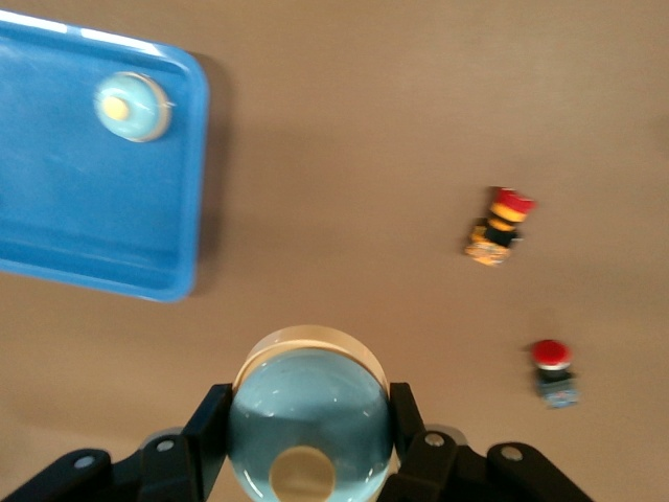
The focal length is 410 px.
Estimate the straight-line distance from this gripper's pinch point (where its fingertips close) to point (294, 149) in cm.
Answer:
30.2

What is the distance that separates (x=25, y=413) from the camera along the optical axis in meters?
0.561

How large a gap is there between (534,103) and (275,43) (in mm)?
255

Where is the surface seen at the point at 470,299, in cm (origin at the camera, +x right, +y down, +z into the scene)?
(15.3, 5.4, 46.3)

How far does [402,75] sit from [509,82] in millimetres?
101

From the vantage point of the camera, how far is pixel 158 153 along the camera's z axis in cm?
42.1

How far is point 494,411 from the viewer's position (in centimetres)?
51.6

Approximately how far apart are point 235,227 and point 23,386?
389mm

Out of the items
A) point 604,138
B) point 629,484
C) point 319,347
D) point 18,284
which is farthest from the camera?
point 629,484

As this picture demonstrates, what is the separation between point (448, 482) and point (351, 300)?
14.76 inches

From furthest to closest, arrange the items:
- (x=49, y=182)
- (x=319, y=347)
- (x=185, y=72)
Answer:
(x=49, y=182), (x=185, y=72), (x=319, y=347)

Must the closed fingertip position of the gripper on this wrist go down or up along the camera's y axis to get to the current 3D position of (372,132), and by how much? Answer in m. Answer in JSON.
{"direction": "up", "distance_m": 0.180}

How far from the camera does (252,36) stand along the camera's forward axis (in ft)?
1.245

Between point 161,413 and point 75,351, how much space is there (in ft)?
0.450

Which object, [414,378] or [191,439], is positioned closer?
[191,439]

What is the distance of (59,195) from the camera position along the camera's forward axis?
1.454ft

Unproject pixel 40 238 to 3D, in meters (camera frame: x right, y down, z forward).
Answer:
(-0.343, -0.016, 0.463)

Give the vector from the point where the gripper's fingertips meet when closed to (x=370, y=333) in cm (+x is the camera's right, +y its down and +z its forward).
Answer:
(5.1, 3.7, 32.1)

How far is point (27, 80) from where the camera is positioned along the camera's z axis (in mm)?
402

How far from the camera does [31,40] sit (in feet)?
1.267

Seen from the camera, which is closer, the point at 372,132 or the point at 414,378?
the point at 372,132

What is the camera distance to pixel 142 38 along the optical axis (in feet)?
1.263

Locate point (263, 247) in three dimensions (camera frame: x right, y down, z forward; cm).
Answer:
(-8.2, -0.6, 45.4)

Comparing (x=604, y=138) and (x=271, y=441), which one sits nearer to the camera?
(x=271, y=441)

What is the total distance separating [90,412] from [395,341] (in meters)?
0.432

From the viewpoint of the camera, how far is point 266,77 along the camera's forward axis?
1.286 feet

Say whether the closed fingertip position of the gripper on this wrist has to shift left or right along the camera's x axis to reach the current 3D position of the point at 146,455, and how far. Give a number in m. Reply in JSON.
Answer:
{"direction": "left", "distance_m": 0.040}
